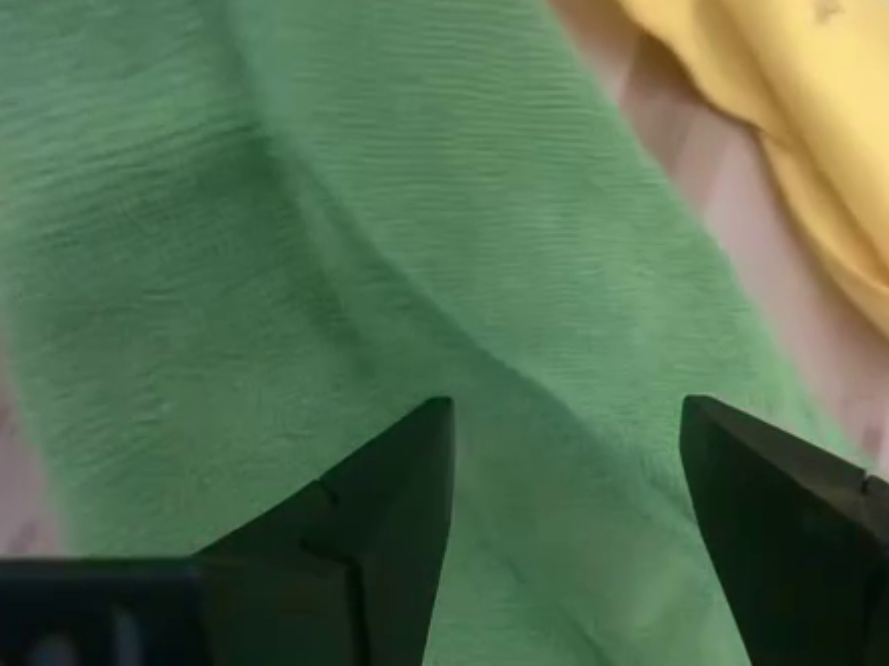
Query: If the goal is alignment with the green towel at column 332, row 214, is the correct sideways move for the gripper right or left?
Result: left
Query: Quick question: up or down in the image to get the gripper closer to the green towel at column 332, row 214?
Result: up
